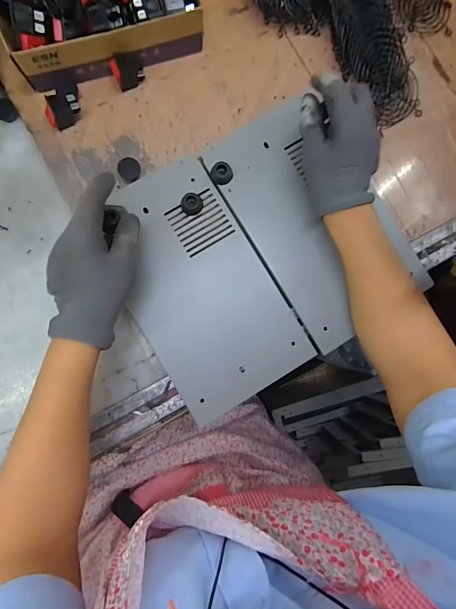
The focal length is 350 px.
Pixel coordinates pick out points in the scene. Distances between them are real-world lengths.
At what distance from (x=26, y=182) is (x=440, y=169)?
49.5 cm

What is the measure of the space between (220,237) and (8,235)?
24.3 cm

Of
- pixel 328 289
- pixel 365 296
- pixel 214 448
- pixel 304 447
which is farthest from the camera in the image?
pixel 304 447

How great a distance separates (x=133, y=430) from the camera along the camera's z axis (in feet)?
1.303

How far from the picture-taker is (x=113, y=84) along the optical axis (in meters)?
0.417

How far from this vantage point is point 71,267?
31.1cm

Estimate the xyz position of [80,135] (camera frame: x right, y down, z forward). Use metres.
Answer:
(-0.172, -0.197, 0.410)

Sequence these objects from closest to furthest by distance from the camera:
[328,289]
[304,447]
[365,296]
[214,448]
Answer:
[365,296], [328,289], [214,448], [304,447]

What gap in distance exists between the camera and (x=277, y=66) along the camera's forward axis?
427 millimetres

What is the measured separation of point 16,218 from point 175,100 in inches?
9.18

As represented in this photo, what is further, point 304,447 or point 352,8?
point 304,447

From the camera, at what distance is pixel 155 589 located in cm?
21.9

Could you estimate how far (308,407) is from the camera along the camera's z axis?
712 millimetres

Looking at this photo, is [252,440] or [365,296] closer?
[365,296]

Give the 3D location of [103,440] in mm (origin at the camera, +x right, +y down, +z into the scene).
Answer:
(-138, 150, 389)

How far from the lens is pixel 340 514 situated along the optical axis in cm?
25.3

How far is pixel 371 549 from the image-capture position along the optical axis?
0.213 m

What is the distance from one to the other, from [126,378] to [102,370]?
0.029 meters

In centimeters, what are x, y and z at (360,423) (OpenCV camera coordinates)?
(26.1, 23.6, 69.7)

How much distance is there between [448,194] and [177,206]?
0.327 m

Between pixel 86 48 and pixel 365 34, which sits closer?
pixel 86 48

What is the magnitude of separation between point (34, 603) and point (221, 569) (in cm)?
12.8

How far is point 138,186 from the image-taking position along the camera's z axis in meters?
0.406
